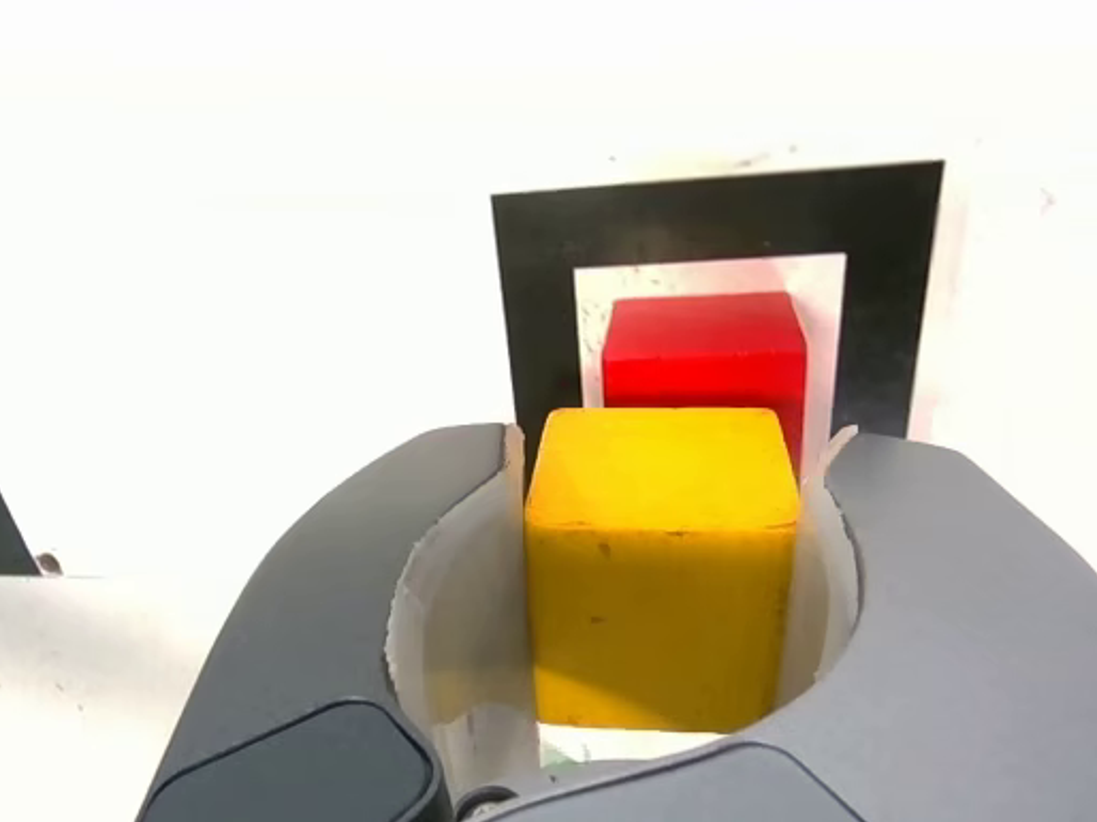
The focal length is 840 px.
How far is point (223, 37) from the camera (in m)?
0.185
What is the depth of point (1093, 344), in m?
0.188
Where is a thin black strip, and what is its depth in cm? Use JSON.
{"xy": [871, 212], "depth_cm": 18.1}
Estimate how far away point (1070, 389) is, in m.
0.194
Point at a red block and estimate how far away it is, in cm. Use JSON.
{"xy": [728, 349], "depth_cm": 16.4}
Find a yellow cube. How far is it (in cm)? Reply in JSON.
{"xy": [677, 583], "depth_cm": 11.8}
